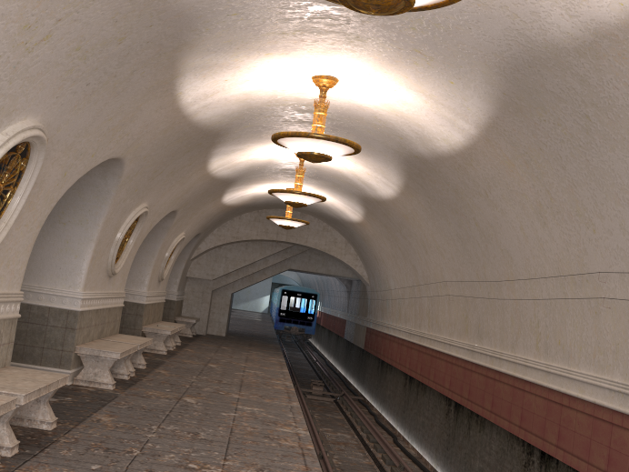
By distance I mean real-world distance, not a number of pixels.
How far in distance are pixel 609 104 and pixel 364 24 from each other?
87.1 inches

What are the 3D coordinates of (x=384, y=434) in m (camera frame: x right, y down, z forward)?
(1.45, 4.14, 16.99)

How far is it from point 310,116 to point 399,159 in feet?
5.05

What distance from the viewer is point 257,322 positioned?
4057 cm

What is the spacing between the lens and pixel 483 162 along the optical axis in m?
9.16

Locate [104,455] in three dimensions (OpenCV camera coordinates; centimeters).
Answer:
(-179, 186, 677)

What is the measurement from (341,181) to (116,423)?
8.45 metres

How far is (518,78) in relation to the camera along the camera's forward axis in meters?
6.84

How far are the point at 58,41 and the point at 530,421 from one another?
6.71 metres

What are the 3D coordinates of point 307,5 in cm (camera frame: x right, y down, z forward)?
(-6, -193, 674)

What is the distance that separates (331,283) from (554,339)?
87.9 ft

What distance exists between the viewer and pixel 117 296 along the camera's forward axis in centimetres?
1302

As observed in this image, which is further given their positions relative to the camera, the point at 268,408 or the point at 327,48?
the point at 268,408

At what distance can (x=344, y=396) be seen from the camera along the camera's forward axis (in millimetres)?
21733

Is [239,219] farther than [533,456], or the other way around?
[239,219]

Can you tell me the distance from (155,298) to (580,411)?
38.3 ft

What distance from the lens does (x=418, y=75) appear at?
8071 mm

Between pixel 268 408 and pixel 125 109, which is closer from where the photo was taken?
pixel 125 109

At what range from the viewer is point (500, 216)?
9805 millimetres

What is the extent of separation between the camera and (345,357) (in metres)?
29.2

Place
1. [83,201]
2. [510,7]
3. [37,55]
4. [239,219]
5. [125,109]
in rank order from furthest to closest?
[239,219], [83,201], [125,109], [510,7], [37,55]

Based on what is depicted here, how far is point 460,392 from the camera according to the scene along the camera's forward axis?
1256cm

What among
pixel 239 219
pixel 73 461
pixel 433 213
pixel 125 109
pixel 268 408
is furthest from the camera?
pixel 239 219
